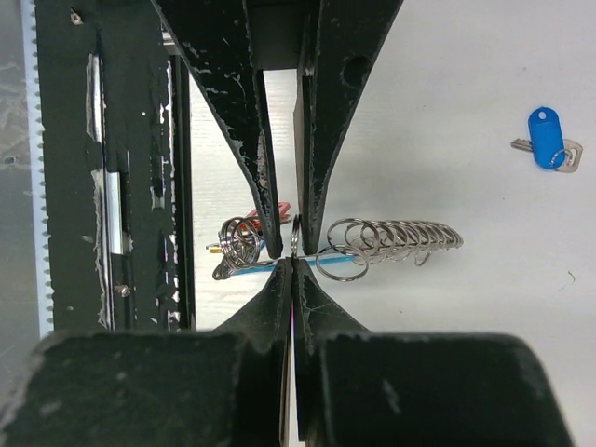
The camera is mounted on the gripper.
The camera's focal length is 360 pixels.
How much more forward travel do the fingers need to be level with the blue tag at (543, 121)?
Around 15.6 centimetres to go.

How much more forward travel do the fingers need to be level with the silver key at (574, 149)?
Around 14.0 centimetres to go.

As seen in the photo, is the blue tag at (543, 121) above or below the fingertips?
The blue tag at (543, 121) appears above the fingertips in the photo.

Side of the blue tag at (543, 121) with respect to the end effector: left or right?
Right, as far as I can tell.

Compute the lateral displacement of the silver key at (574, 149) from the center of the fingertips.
Probably 21.8 centimetres right.

